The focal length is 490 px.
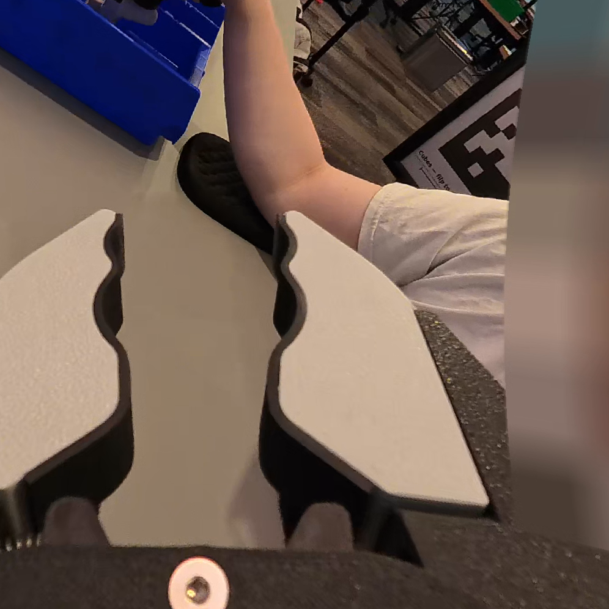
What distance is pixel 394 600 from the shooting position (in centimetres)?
5.6

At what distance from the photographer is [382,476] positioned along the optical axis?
0.235 feet

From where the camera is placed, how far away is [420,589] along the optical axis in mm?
57

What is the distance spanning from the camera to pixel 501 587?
64 millimetres

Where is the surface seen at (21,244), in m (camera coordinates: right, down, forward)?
(-0.227, -0.048, 0.355)

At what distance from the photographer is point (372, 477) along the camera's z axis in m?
0.07

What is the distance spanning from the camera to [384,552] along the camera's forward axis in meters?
0.07

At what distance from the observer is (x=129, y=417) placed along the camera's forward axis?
72 millimetres

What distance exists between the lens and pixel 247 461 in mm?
439

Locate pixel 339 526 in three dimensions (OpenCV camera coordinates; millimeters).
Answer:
(3, 26, 64)

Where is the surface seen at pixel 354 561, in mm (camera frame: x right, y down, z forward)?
(4, 27, 58)

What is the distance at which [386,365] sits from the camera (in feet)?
0.29
